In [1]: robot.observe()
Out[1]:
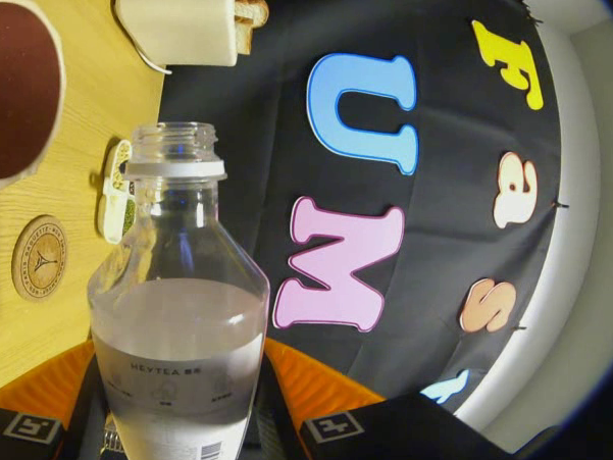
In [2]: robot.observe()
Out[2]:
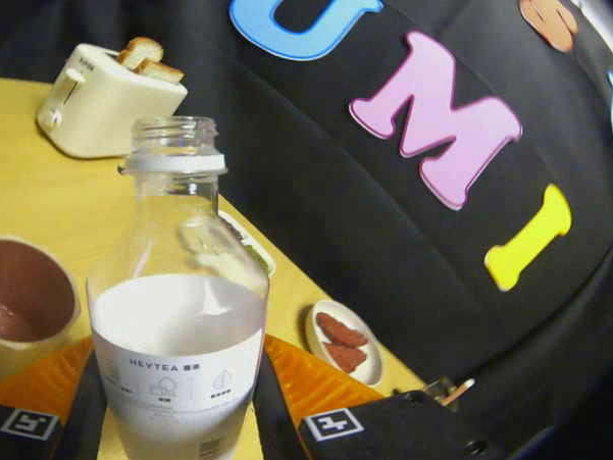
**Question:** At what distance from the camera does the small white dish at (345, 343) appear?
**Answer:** Somewhere near 20.8 inches.

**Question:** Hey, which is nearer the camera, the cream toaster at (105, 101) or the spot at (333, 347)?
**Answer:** The nearer one is the cream toaster at (105, 101).

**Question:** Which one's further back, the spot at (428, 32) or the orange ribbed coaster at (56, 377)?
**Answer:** The spot at (428, 32) is more distant.

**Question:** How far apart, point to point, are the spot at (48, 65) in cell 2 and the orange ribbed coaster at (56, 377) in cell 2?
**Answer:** Estimated: 44.7 inches.

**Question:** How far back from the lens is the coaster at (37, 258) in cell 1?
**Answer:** The depth is 8.5 inches.

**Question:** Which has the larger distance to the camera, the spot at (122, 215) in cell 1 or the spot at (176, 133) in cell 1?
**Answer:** The more distant is the spot at (122, 215) in cell 1.

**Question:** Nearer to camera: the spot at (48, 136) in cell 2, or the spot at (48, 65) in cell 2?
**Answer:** The spot at (48, 136) in cell 2 is nearer the lens.

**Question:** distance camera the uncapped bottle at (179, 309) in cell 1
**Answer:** Depth: 3.5 inches.

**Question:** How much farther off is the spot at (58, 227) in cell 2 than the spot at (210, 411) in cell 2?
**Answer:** By about 7.3 inches.

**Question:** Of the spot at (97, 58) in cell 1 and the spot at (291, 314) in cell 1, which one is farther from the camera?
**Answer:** the spot at (291, 314) in cell 1

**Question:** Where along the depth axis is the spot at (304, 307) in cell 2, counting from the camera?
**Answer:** Estimated at 21.5 inches.

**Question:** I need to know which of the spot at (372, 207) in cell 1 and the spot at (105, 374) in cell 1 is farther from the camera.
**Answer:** The spot at (372, 207) in cell 1.

